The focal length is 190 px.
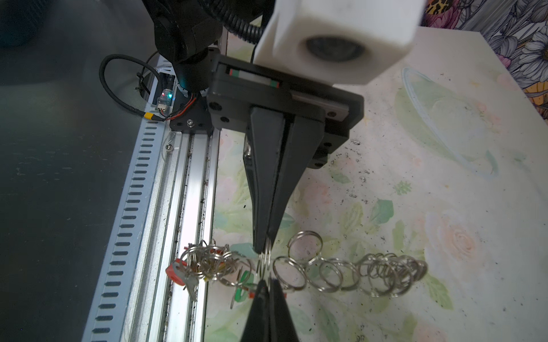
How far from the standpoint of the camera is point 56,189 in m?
0.270

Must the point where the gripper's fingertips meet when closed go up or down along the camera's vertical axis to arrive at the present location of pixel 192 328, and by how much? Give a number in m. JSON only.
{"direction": "down", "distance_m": 0.114}

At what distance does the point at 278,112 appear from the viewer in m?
0.112

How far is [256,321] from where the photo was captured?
65 mm

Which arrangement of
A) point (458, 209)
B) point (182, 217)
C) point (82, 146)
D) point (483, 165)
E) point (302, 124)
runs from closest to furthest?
point (302, 124)
point (182, 217)
point (82, 146)
point (458, 209)
point (483, 165)

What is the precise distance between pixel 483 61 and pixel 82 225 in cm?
89.8

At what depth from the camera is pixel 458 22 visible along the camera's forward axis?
22.59 inches

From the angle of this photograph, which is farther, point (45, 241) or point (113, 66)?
point (113, 66)

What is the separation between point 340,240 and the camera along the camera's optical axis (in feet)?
0.918

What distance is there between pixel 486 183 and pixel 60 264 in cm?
66.6

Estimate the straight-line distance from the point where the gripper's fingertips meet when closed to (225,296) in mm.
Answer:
178

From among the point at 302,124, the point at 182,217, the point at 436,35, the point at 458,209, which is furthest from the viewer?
the point at 436,35

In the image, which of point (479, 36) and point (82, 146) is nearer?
point (82, 146)

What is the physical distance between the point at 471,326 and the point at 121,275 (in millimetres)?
459

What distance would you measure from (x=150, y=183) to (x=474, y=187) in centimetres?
54.3

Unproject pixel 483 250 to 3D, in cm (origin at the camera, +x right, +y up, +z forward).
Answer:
(33.2, -10.1, 29.6)

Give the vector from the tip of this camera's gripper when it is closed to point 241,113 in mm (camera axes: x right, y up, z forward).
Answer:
(-16, 91, 28)

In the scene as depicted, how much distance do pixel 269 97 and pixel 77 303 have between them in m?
0.309

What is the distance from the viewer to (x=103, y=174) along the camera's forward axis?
0.936 feet

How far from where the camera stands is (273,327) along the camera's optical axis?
0.062 metres

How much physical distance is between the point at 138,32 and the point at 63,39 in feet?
0.444

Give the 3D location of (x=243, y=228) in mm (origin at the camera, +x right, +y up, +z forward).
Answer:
(-35, -65, 274)

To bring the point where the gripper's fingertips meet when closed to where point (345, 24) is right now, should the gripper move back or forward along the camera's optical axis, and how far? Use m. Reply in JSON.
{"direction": "back", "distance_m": 0.050}

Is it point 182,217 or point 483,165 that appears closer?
point 182,217

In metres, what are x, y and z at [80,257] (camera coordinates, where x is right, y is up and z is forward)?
(-0.238, -0.090, 0.242)

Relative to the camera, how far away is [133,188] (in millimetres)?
282

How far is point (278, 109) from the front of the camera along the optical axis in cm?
11.2
